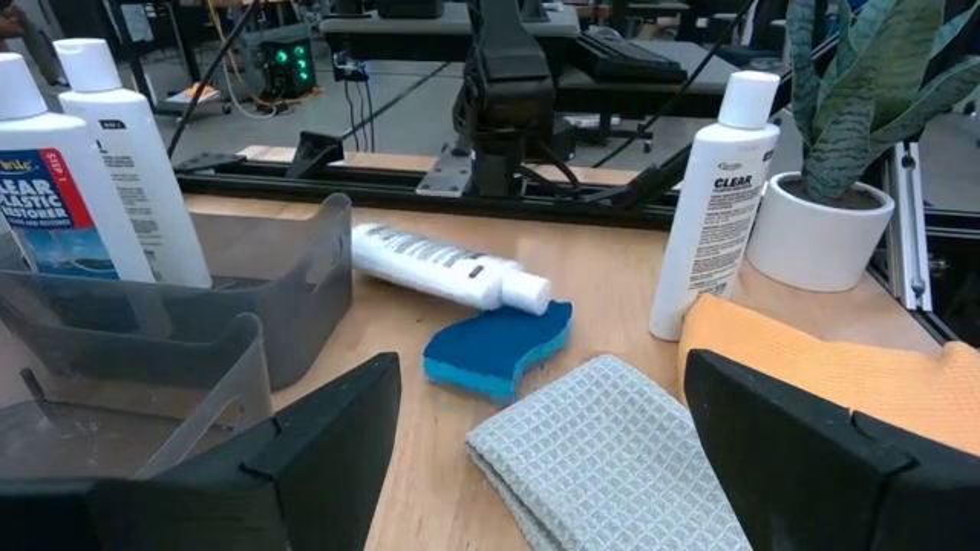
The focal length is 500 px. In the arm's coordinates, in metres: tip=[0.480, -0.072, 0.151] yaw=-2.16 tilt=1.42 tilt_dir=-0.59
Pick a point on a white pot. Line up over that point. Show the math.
White pot: pixel (812, 230)
Where the gripper would land: below the image
Error right in the image ≈ 0.249 m
Error up in the image ≈ 0.284 m
Image right, in the arm's axes = (cos(yaw), sin(yaw)) = (cos(-2.16), sin(-2.16)) = (-0.556, -0.831)
Image up, in the arm's axes = (-sin(yaw), cos(yaw)) = (0.831, -0.556)
Move = error right * image right + error up * image up = 0.249 * (-0.556, -0.831) + 0.284 * (0.831, -0.556) = (0.098, -0.365) m
New position = tip + move = (0.480, -0.072) + (0.098, -0.365) = (0.578, -0.437) m
Length of the move = sqrt(0.098^2 + (-0.365)^2) = 0.378 m
Already lined up (within 0.02 m)? 0.378 >= 0.02, so no
